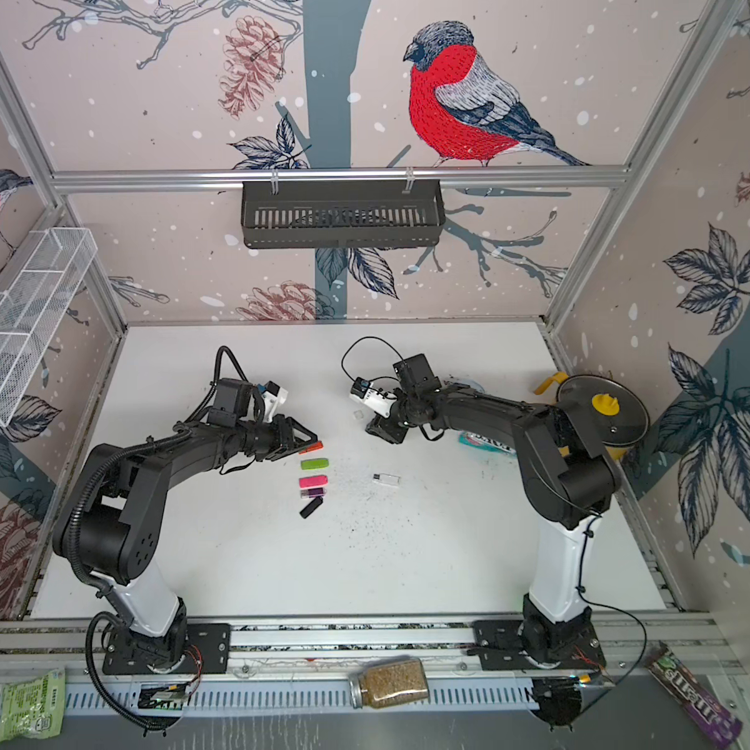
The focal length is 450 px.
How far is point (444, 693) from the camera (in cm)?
70.9
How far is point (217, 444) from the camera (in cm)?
68.1
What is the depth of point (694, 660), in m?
0.74
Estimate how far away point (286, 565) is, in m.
0.84
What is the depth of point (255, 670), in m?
0.73
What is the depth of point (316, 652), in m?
0.76
